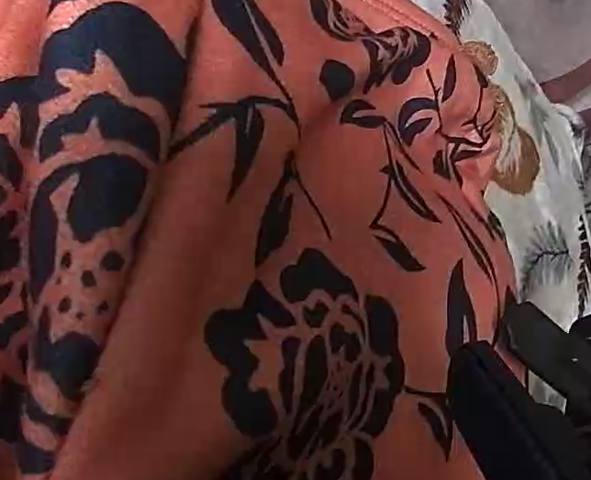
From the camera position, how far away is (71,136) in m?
0.074

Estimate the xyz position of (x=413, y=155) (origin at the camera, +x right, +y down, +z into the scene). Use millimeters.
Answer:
(39, -27, 179)

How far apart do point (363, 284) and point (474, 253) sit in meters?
0.071

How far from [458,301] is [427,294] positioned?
0.018 meters

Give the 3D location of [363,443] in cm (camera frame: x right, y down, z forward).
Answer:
(1.6, 4.5, 11.7)

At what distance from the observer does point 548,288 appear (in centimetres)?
49.2

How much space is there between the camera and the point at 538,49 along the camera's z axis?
2.221ft

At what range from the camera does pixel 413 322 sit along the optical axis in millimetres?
142

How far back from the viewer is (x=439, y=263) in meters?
0.161

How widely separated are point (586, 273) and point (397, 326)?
63.9cm

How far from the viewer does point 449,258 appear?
0.167 meters

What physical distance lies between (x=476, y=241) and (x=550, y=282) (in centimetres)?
36.6

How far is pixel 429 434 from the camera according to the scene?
13.6 cm

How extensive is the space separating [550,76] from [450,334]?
2.355 ft

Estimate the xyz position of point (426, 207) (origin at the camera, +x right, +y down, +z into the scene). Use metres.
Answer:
(0.040, -0.009, 0.167)

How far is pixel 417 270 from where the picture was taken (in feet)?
0.492

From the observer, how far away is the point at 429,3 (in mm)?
387

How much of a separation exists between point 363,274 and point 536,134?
1.793 feet
